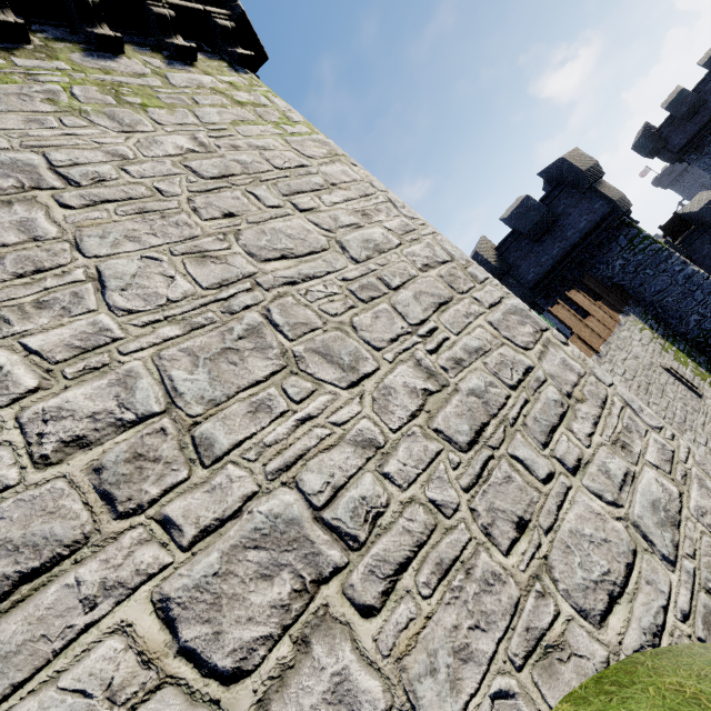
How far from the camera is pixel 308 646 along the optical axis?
5.58 feet

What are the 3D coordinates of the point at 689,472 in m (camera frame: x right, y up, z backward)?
(3.20, -1.12, -3.41)

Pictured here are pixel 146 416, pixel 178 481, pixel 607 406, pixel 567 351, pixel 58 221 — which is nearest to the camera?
pixel 178 481

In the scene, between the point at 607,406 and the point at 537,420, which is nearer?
the point at 537,420

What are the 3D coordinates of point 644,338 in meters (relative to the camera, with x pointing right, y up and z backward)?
(11.33, 0.67, -13.91)

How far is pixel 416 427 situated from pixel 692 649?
2.19 meters

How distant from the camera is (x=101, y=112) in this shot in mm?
3740

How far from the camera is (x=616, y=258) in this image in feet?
52.4

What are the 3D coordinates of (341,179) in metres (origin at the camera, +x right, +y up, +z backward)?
(-0.18, 2.29, -4.62)

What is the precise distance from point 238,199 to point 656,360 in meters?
15.7

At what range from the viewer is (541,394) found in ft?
11.1

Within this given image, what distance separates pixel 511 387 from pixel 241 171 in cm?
364

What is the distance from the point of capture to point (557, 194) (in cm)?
1630

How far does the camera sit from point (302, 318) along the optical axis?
295 centimetres

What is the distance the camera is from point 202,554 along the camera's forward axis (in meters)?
1.78

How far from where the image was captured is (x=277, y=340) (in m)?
2.72

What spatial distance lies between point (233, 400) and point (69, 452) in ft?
2.84

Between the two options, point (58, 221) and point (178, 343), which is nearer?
point (178, 343)

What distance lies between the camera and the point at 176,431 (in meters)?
2.08

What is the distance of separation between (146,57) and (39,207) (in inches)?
144

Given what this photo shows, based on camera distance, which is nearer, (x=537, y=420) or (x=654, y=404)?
(x=537, y=420)

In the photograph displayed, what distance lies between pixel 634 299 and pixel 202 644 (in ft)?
64.4

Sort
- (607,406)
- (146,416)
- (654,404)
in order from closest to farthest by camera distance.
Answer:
(146,416) < (607,406) < (654,404)
